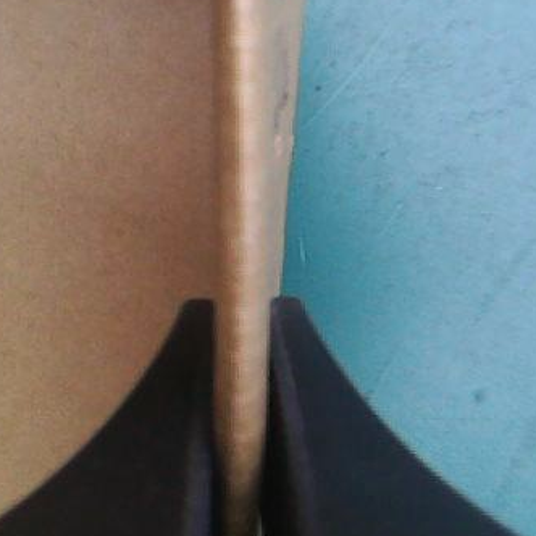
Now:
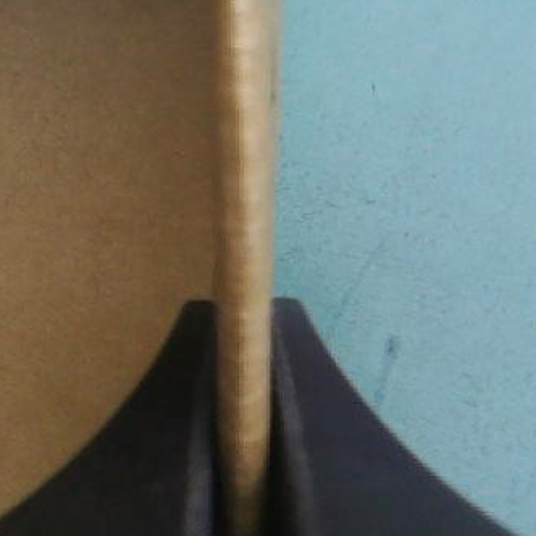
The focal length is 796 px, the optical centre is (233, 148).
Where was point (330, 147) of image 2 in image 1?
[530, 1]
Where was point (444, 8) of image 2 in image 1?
out of view
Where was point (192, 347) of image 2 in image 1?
on the gripper
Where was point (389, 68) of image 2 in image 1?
out of view
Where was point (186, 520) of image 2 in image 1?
on the gripper
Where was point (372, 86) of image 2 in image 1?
out of view
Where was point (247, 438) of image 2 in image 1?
moved
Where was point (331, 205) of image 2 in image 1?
[519, 104]
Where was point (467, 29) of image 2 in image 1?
out of view
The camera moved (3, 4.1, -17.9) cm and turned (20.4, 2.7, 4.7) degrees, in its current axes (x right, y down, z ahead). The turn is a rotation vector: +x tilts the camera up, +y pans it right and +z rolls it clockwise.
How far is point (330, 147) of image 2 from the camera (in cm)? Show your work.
Match in image 1: (530, 1)
Lens distortion: small
Without the rotation = (530, 1) rotated by (-20.4, -2.7, -4.7) degrees = (485, 265)
Parallax in x = 485 - 330 = 155 px
Pixels from centre = 485 - 233 = 252 px
Depth = (focal length * move right - pixels from centre * move ahead) / parallax = (796 * 3 - 252 * (-17.9)) / 155 = (2388 - (-4510.8)) / 155 = 6898.8 / 155 = 44.5 cm
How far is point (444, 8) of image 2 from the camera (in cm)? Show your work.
Match in image 1: out of view, so can't triangulate
Depth ≈ 47.6 cm
